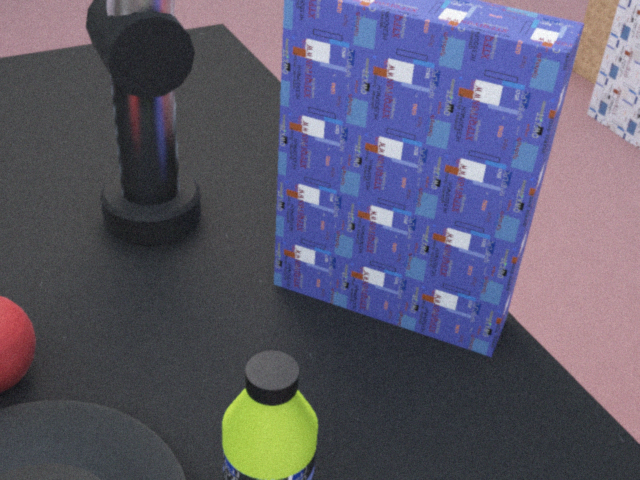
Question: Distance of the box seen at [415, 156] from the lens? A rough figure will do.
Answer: About 63 centimeters.

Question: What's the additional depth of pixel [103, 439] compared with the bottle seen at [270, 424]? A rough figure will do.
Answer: 13 centimeters behind.

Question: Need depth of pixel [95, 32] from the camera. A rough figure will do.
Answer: 71 centimeters, roughly.

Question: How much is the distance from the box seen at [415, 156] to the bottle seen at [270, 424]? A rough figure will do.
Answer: Somewhere around 25 centimeters.

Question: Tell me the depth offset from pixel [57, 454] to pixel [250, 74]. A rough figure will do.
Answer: Depth difference is 49 centimeters.

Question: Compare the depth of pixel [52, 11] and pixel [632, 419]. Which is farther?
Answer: It would be pixel [52, 11].

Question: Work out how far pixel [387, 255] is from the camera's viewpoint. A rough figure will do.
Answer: 69 centimeters from the camera.

